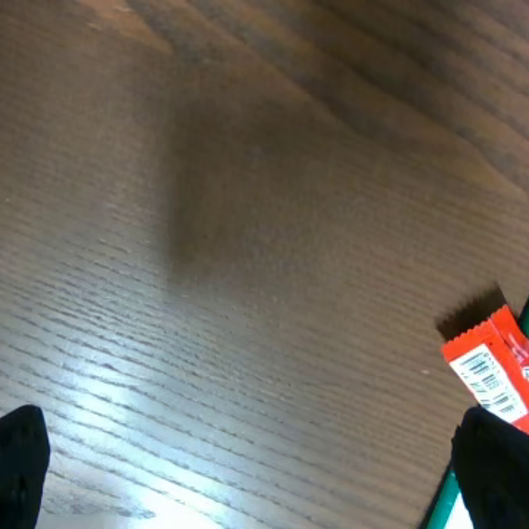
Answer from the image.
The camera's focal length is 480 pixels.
would 210 mm of forward travel leave the gripper short of the red stick packet
Yes or no?
No

Estimate the left/right move needed to align the gripper with the red stick packet. I need it in mm. Roughly is fine. Leave out the unit. Use signs: + is right.
98

